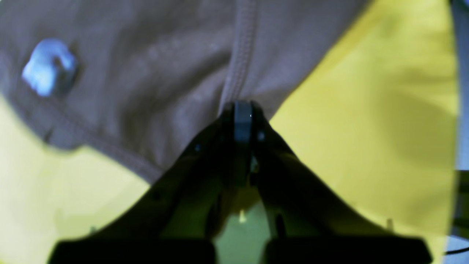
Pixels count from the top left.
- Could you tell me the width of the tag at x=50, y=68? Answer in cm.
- 3.1 cm wide.
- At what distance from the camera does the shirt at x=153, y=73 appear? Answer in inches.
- Maybe 5.0 in.
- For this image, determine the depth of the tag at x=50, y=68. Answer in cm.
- Estimated at 12.5 cm.
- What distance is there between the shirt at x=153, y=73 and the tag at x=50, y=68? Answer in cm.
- Estimated: 6.6 cm.
